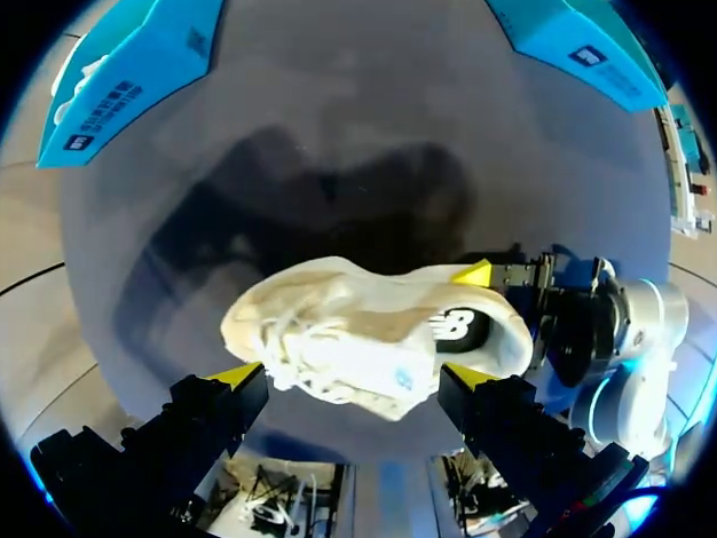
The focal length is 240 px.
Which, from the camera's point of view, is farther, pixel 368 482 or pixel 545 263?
pixel 368 482

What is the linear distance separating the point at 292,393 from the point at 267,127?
330 mm

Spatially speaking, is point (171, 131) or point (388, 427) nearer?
point (171, 131)

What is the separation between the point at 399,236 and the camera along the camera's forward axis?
0.788 ft

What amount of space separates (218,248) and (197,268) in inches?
1.70

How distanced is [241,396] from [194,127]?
11.91 inches

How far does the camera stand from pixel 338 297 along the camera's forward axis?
0.19m

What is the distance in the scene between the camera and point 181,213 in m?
0.23

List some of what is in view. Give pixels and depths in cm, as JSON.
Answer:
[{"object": "insole", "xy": [454, 330], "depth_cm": 21.9}]

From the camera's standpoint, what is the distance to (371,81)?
7.84 inches

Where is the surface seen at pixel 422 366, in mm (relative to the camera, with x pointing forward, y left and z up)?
(139, -40, -61)

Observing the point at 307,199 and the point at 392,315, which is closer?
the point at 392,315

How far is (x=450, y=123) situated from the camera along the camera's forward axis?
209 mm

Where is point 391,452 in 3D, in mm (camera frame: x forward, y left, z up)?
(325, -58, -314)

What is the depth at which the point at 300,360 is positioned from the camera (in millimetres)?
167

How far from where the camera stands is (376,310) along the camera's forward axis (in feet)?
0.55

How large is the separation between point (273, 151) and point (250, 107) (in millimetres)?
68

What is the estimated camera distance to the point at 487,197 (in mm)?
227
